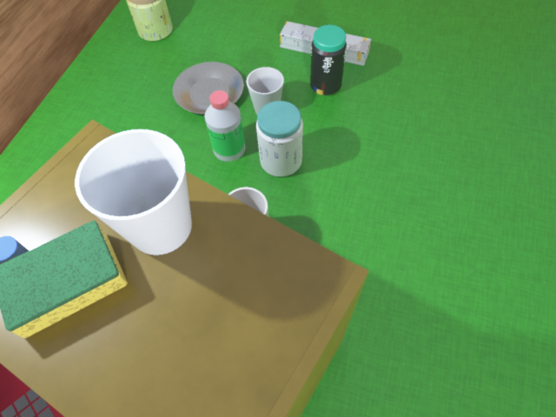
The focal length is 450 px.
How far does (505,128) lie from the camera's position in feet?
2.811

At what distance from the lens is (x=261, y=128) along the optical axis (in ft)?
2.370

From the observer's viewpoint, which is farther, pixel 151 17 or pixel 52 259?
pixel 151 17

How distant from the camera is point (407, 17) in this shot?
102.5 cm

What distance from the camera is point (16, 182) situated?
32.65 inches

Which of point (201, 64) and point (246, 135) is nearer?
point (246, 135)

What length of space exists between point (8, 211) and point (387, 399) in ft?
1.751

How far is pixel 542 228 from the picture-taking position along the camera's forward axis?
2.455 ft

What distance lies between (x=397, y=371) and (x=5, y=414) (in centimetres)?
55.2

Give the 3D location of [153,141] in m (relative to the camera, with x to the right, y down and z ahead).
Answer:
(-0.111, -0.060, 0.399)

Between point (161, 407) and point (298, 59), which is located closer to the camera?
point (161, 407)

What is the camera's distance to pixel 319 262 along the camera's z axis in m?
0.431

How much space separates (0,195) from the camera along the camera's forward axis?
81.7 cm

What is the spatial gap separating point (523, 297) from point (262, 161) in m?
0.476

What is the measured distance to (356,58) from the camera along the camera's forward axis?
942mm

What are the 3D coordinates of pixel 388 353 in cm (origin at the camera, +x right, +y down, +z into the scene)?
(16.3, 21.2, 65.6)

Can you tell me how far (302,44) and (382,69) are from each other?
0.585 ft
